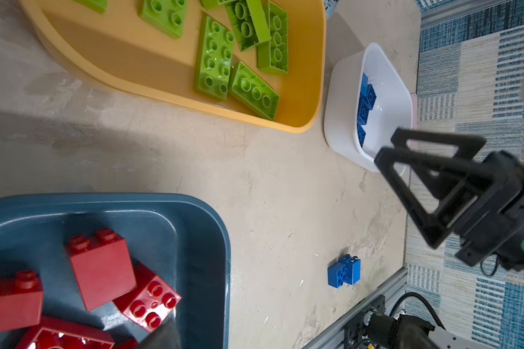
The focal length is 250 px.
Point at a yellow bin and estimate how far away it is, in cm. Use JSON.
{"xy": [111, 48], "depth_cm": 18.5}
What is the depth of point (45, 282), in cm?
17.0
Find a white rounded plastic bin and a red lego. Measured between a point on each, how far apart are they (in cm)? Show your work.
White rounded plastic bin: at (391, 114), depth ≈ 54.0 cm
Red lego: at (101, 261), depth ≈ 16.8 cm
Offset across the image ≈ 40.2 cm
Depth offset = 54.0 - 16.8 = 37.2 cm
Total distance = √(offset across the image² + depth offset²) = √(40.2² + 37.2²) = 54.8 cm
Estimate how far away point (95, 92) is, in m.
0.184
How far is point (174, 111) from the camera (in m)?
0.229
